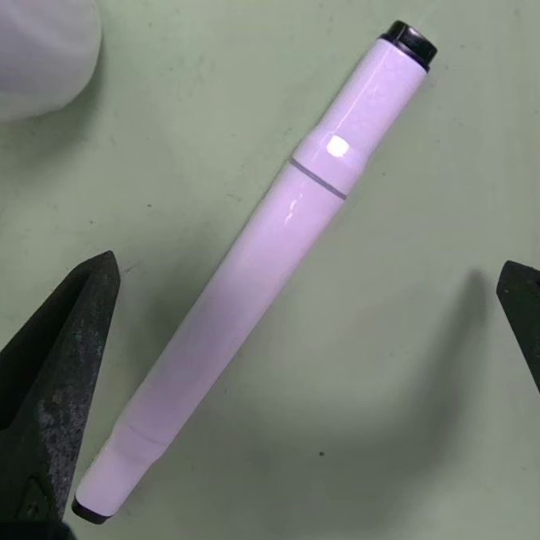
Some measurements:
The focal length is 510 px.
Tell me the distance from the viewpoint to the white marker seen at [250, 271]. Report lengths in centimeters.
12.2 centimeters
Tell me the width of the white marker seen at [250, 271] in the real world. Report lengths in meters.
0.015 meters
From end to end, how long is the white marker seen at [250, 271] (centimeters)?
15.2 centimeters
